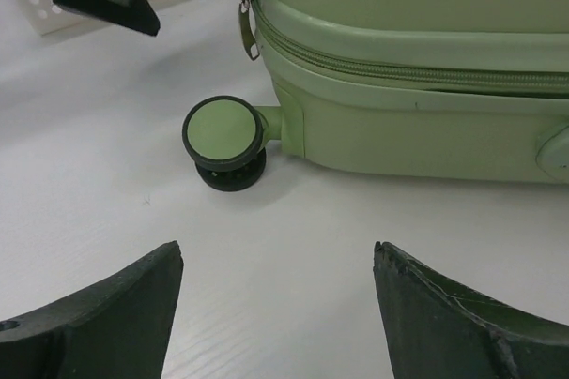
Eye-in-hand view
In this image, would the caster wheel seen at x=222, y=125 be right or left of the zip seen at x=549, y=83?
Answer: left
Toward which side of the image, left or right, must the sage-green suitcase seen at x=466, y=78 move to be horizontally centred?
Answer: left
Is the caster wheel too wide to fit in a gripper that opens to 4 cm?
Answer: yes
